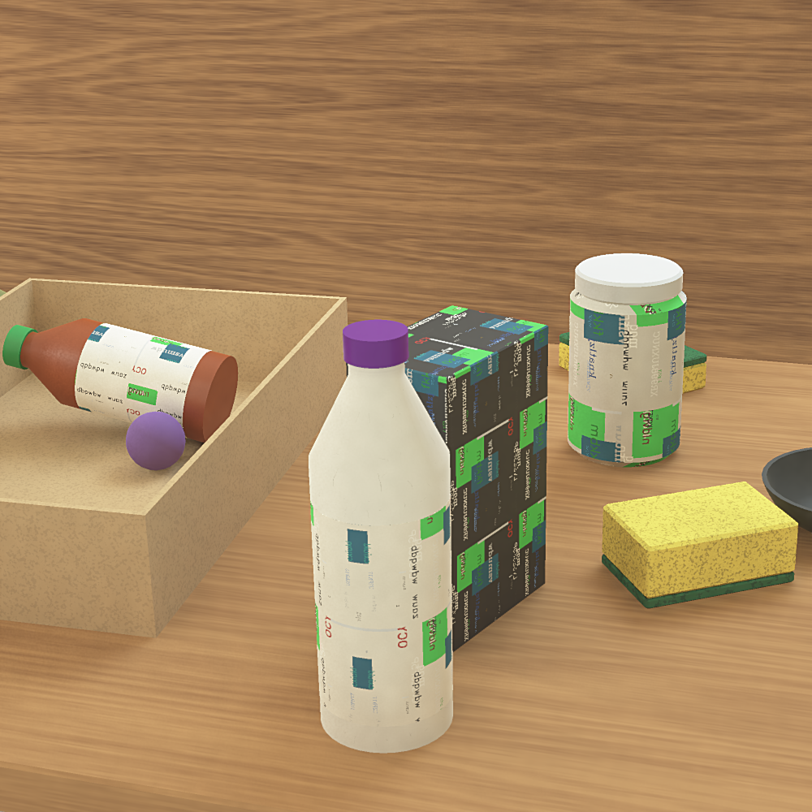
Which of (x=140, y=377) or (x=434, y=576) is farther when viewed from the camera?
(x=140, y=377)

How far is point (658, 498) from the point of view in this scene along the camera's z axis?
943 millimetres

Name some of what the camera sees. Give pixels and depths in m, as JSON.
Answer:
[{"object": "jar", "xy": [626, 359], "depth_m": 1.045}, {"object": "sponge", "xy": [698, 544], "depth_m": 0.894}]

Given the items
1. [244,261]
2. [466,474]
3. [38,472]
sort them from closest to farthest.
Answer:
[466,474] < [38,472] < [244,261]

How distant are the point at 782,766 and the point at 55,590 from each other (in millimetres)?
400

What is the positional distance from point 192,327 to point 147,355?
134 mm

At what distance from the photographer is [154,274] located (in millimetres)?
1573

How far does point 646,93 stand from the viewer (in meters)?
1.368

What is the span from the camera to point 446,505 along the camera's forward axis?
29.47 inches

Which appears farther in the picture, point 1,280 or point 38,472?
point 1,280

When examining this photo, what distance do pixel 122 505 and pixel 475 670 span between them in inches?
11.84

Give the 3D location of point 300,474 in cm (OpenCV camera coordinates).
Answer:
(-7.2, 4.6, 108.1)

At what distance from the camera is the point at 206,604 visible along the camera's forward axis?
91.6 centimetres

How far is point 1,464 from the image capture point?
1100 millimetres

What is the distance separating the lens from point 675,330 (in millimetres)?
1051

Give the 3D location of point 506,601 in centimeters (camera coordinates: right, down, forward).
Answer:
(5.6, 10.9, 89.5)

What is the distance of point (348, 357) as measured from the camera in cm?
72.5

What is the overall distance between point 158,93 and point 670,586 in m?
0.814
